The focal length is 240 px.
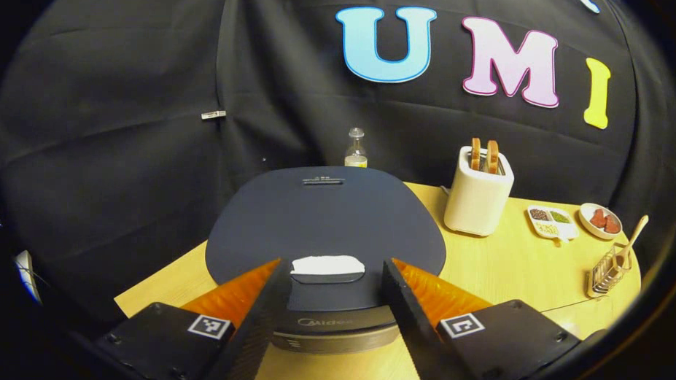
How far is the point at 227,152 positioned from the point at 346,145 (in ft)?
1.64

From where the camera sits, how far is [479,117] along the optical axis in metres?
0.62

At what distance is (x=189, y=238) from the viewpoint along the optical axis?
812 millimetres

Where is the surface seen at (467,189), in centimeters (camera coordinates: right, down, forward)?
(26.6, 0.4, 43.6)

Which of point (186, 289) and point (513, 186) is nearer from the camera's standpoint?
point (186, 289)

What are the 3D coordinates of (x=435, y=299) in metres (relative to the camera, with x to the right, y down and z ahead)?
(0.049, 0.065, 0.101)

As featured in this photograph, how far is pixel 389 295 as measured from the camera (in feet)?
0.43

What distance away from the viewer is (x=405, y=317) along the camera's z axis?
99 millimetres

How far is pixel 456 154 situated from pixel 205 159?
0.93 meters

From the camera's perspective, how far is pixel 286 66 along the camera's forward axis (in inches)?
28.79

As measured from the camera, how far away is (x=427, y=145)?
2.406 feet

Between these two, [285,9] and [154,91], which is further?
[285,9]

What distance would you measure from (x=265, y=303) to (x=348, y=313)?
59 mm

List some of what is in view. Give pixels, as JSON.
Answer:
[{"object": "pale oblong release button", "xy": [327, 265]}]

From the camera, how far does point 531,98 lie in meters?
0.51

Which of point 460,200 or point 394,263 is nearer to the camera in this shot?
point 394,263

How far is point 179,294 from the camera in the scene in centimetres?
29.8

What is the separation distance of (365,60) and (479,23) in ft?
1.40
